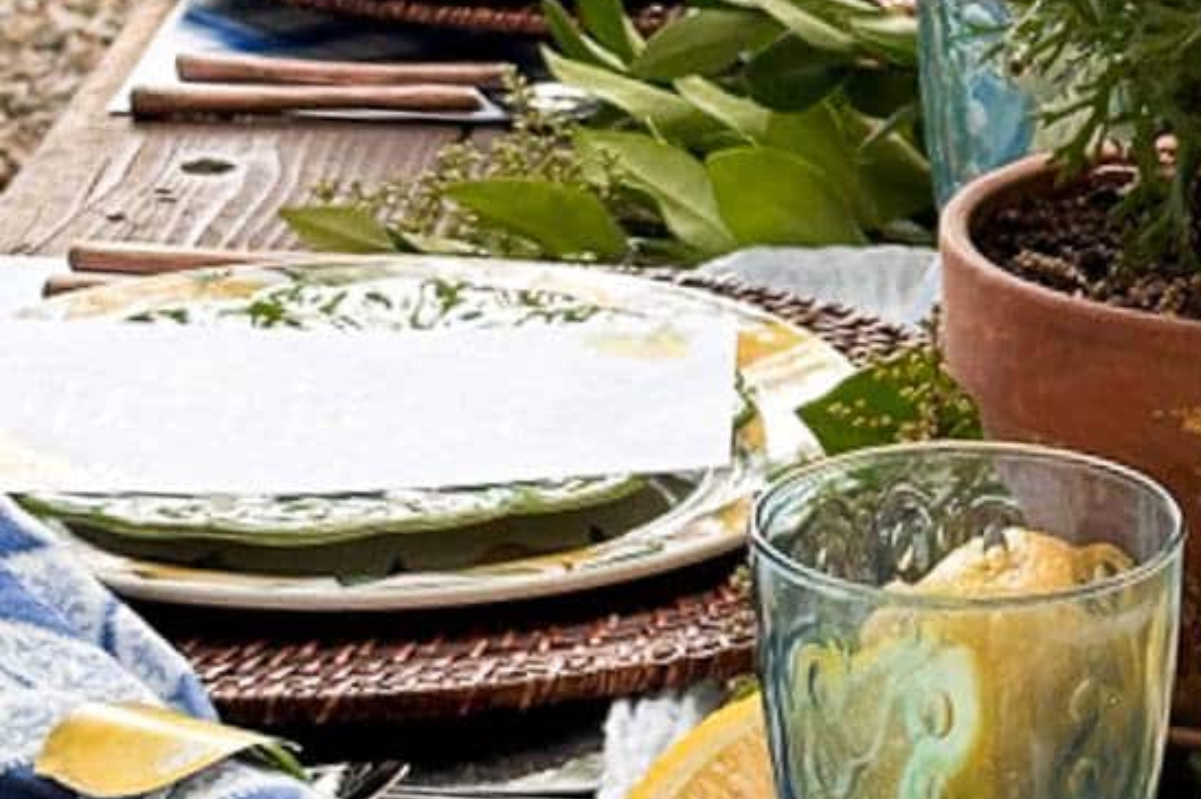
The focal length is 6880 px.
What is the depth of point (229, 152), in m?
2.080
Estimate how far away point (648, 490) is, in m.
1.719
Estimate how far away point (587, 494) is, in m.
1.689
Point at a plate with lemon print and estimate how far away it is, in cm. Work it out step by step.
Position in the image: (449, 519)
Edges: (38, 503), (844, 369)
Apparent size = sqrt((844 - 38)^2 + (503 - 369)^2) = 817 px
Real size ≈ 20.0 cm
Distance from the camera = focal length * real size / apparent size = 6880 * 20.0 / 817 = 168.4 cm
